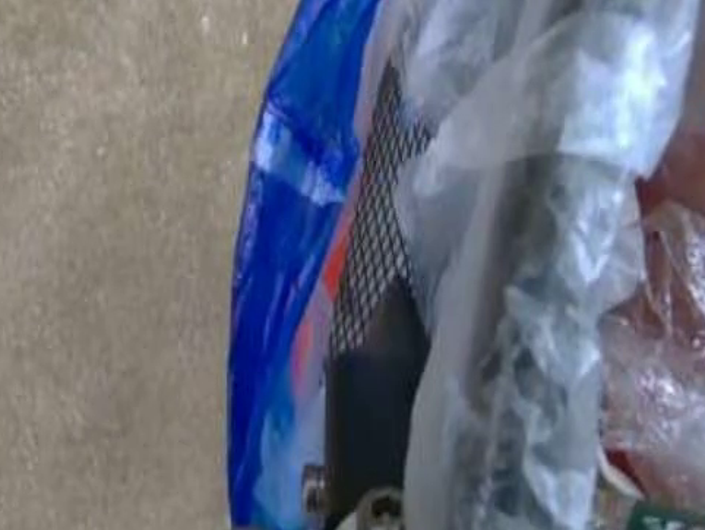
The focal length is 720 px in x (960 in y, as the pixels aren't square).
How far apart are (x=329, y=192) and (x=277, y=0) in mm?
333

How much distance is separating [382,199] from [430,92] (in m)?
0.021

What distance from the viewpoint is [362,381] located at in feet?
0.466

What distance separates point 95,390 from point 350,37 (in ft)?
0.943

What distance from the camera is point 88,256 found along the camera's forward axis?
417 mm

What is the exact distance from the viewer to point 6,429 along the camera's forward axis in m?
0.387

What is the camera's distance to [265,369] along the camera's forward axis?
17.3cm

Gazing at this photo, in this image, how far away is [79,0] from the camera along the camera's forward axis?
43.7cm

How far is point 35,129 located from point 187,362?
5.24 inches

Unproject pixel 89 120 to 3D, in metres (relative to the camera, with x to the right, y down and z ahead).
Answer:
(-0.156, -0.064, 0.428)

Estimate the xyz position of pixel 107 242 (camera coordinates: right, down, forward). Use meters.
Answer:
(-0.144, -0.010, 0.422)

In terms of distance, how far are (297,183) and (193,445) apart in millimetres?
276

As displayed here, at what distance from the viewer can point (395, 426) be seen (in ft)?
0.454

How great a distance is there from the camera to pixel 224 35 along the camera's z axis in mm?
469

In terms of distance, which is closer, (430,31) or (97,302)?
(430,31)

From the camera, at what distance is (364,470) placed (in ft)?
0.451

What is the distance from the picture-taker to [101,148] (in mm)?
429

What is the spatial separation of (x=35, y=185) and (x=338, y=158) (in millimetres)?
294

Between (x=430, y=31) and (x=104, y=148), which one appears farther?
(x=104, y=148)

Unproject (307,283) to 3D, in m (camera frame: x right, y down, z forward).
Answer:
(-0.011, 0.004, 0.175)
